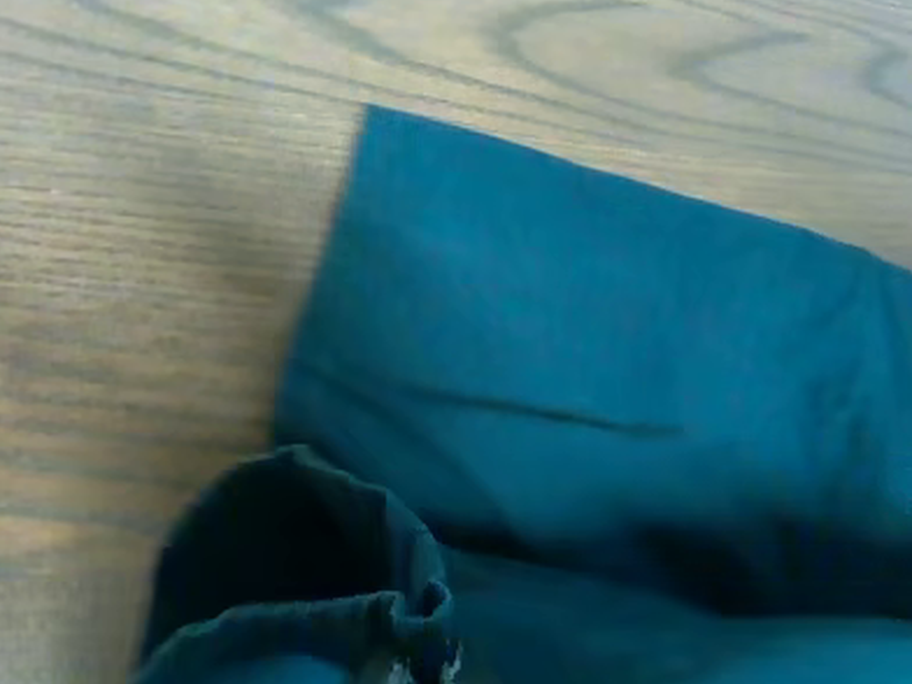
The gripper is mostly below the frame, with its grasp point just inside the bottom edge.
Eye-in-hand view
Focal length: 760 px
The separation between the fingertips and the garment seen at (680, 464) measures two hundred forty-one millimetres.
